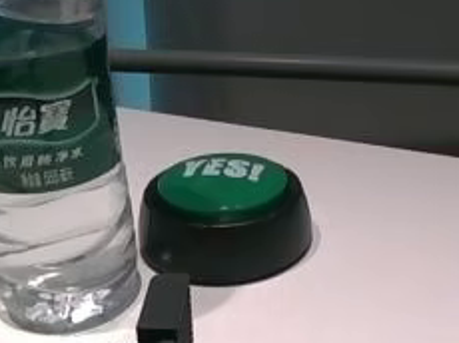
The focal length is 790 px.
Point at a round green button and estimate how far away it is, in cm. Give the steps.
Pixel: (208, 184)
Opposite edges: (158, 187), (286, 187)
Size in the image = 286 - 158 = 128 px
Physical size ≈ 6.1 cm
Depth = focal length × physical size / size in the image = 790 × 6.1 / 128 = 37.6 cm
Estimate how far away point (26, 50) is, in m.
0.276
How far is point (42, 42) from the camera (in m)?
0.276
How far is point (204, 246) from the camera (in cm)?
35.6
